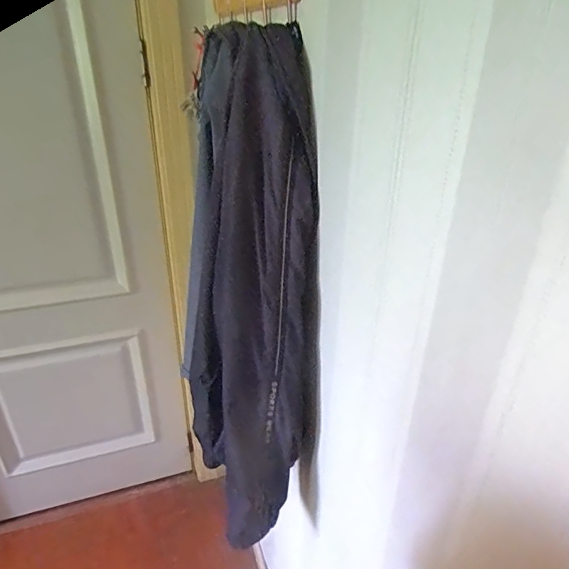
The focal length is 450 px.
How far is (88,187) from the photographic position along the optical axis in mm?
927

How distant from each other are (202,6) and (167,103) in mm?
227

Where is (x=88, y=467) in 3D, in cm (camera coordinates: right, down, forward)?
(-70.0, 65.3, 159.1)

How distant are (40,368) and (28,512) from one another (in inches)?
23.88

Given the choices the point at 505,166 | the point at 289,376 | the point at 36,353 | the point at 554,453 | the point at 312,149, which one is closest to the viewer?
the point at 554,453

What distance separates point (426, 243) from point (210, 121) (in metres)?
0.402

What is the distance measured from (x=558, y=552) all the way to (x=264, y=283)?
438 mm

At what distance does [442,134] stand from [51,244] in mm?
1045

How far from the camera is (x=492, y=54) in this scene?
1.031 ft

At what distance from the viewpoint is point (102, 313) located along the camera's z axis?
134.4 cm

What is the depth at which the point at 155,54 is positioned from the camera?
3.332ft

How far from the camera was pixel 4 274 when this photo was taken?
120.7cm

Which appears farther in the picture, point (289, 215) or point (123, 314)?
point (123, 314)

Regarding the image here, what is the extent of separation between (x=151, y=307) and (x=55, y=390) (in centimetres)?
42.4

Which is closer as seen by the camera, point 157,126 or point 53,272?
point 157,126

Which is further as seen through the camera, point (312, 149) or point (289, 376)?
point (289, 376)

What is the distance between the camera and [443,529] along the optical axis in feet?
1.466

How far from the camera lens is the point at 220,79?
2.057ft

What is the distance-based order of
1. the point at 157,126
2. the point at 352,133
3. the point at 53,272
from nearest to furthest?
the point at 352,133
the point at 157,126
the point at 53,272

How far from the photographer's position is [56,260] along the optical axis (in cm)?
117.9

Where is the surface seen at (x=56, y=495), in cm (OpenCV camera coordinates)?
(-81.7, 75.6, 159.7)

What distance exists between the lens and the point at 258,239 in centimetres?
61.2

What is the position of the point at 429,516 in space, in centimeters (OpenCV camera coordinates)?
(15.3, 24.3, 46.9)
